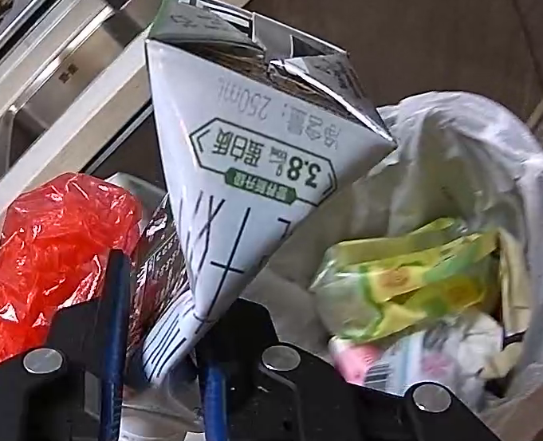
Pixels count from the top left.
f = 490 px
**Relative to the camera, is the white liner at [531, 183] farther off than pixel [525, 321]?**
no

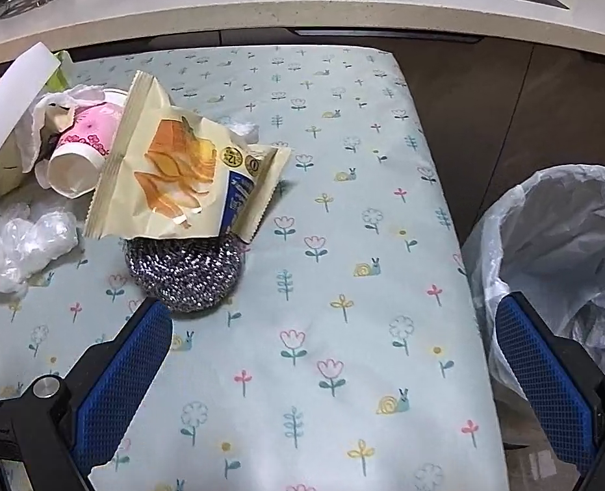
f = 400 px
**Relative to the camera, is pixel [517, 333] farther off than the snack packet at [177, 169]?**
no

